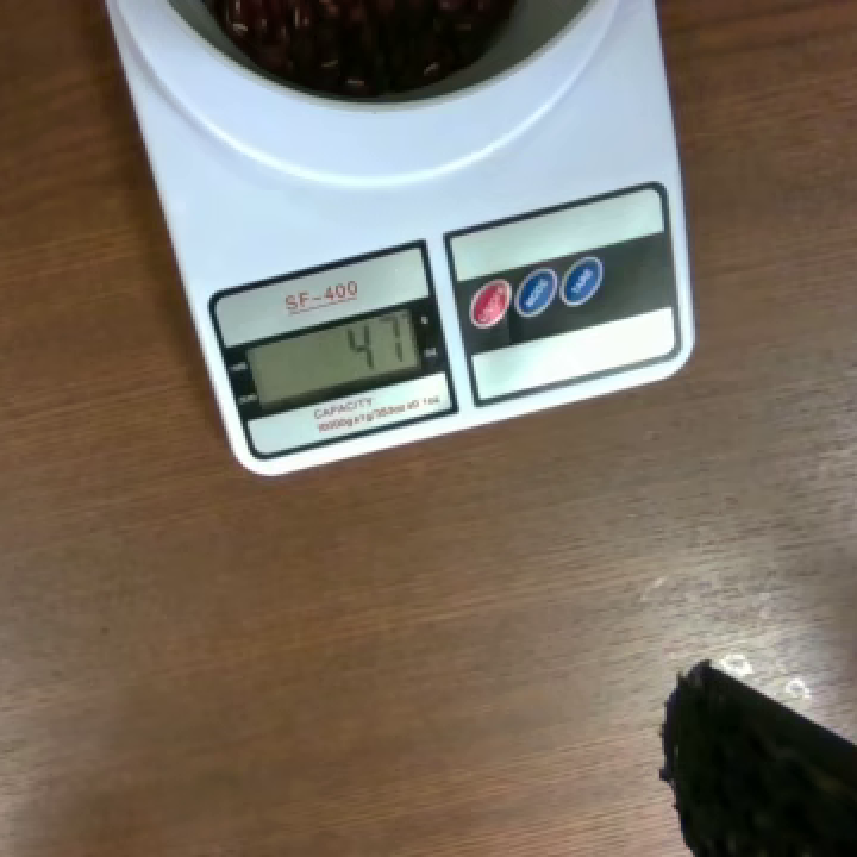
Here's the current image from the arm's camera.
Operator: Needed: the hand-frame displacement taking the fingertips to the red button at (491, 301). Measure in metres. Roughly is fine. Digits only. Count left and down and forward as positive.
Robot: (-0.05, +0.00, +0.16)
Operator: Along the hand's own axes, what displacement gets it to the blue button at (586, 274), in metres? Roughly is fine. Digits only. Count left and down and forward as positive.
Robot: (-0.08, -0.01, +0.16)
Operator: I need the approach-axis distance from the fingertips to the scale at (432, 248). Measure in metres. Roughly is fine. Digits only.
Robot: 0.16
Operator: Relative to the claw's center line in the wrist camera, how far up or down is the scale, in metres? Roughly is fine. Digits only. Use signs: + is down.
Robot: -0.02
